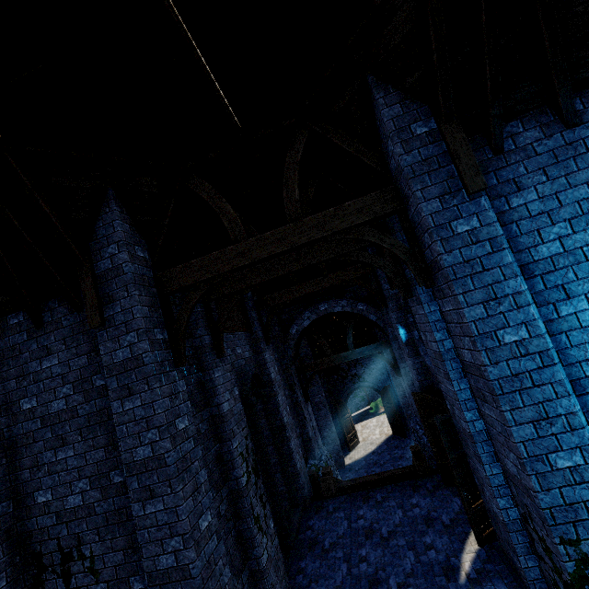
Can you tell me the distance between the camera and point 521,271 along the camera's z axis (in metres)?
3.92

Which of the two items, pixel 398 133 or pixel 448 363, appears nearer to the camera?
pixel 398 133

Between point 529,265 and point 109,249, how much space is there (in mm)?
6213

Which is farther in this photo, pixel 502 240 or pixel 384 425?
pixel 384 425

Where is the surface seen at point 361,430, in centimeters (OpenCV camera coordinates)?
(529, 1075, 2333)

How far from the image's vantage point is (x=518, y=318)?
3.61 meters

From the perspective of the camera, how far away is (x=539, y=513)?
344 cm

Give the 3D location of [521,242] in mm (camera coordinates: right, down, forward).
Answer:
(3047, -698, 3955)

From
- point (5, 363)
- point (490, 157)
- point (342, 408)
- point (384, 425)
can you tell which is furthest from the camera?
point (384, 425)

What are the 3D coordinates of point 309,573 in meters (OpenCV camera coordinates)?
(0.35, 6.40, 6.75)

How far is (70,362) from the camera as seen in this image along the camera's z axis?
5.08 metres

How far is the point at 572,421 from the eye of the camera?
341 cm

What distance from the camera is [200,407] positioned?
588 cm

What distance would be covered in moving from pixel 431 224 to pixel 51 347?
21.3ft

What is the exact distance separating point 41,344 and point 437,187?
6.93m

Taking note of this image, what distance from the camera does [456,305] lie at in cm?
383

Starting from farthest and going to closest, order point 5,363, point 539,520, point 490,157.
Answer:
point 5,363 → point 490,157 → point 539,520

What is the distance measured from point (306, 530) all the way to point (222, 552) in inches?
184

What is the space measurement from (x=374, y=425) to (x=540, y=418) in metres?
22.2

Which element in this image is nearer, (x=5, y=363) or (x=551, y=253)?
(x=551, y=253)

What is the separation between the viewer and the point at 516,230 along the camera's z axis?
3.98 metres

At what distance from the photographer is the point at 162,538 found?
4.17m

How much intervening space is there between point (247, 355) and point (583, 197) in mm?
8136
